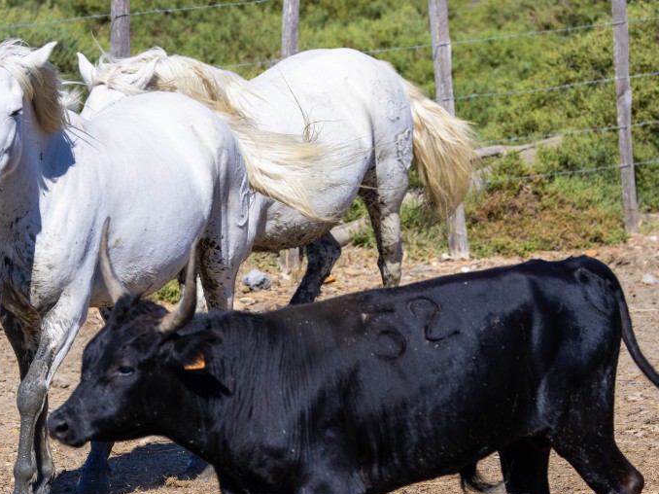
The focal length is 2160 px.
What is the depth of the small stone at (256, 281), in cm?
1843.7
